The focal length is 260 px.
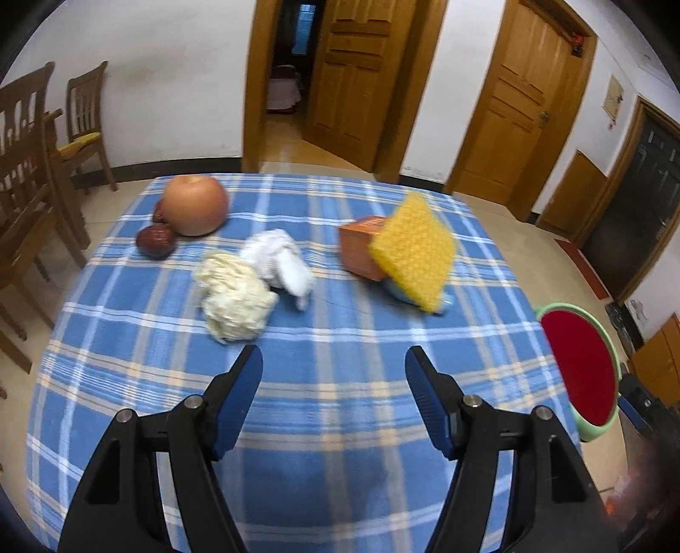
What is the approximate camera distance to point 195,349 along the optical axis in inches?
6.89

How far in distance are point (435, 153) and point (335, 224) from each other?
4.929 ft

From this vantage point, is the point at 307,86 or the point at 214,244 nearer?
the point at 214,244

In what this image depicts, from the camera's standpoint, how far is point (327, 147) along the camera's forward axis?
1.943 meters

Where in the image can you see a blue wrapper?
(400, 294)

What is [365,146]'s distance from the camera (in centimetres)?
167.4

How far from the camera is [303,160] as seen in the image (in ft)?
5.834

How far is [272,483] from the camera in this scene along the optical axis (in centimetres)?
12.3

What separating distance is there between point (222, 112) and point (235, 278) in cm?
147.3

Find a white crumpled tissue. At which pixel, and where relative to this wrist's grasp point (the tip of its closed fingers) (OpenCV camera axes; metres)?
[281, 260], offset (-0.042, -0.051, 0.063)

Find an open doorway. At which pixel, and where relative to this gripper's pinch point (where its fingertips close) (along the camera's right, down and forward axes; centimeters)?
[289, 77], offset (-59.9, -262.4, 239.7)

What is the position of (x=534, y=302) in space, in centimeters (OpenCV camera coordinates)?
(110.9, 11.8, 115.8)

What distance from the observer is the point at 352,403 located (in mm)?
171

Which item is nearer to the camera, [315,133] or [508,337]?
[508,337]

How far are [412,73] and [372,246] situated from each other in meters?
1.466

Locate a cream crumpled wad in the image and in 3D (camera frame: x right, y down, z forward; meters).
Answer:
[234, 298], at (-0.065, 0.011, 0.158)

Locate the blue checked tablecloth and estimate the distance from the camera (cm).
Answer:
(332, 404), 16.8 cm

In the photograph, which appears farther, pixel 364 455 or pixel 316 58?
pixel 316 58

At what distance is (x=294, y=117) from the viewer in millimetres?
2650

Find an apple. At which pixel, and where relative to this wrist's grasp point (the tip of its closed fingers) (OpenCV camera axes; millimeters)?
(196, 204), offset (-138, -110, 92)

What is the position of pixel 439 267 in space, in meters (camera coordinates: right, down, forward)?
(0.093, -0.013, 0.224)

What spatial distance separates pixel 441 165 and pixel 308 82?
261.5cm

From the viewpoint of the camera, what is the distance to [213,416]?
0.067 m
